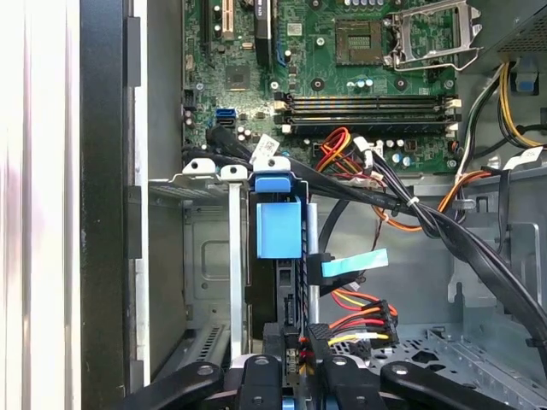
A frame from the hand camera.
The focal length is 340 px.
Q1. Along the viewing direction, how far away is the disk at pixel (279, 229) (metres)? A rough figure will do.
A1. about 0.16 m

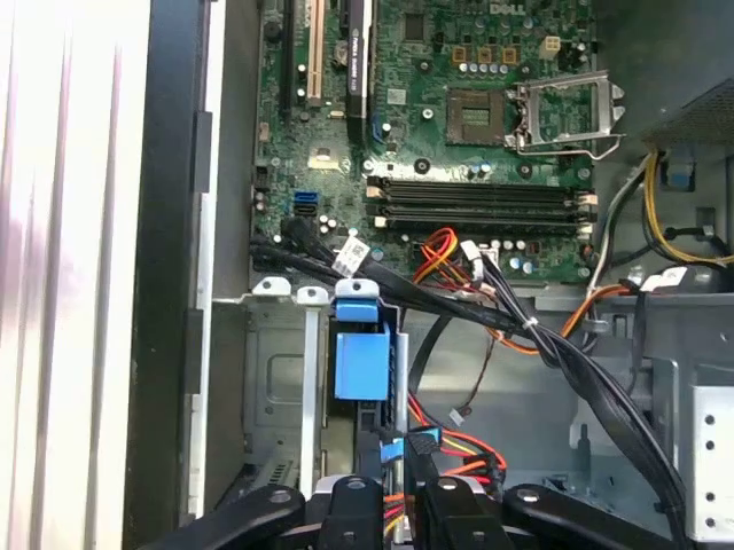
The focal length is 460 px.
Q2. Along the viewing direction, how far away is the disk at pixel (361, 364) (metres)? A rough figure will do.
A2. about 0.18 m

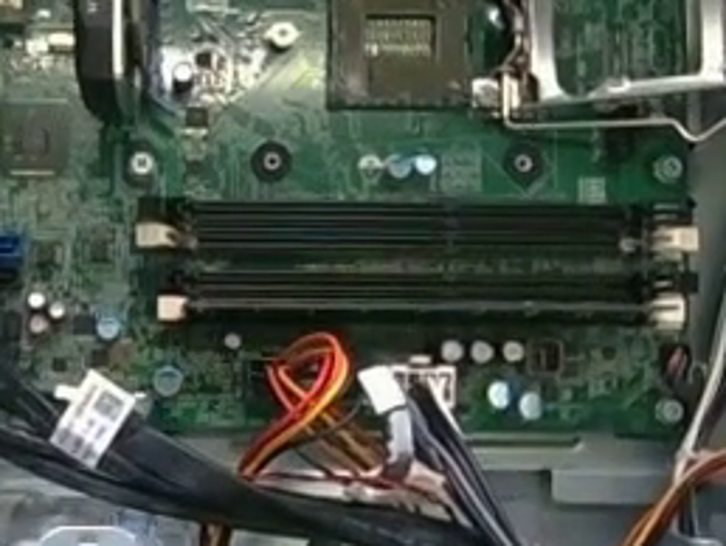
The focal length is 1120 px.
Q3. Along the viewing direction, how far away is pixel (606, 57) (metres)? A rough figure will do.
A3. about 0.36 m

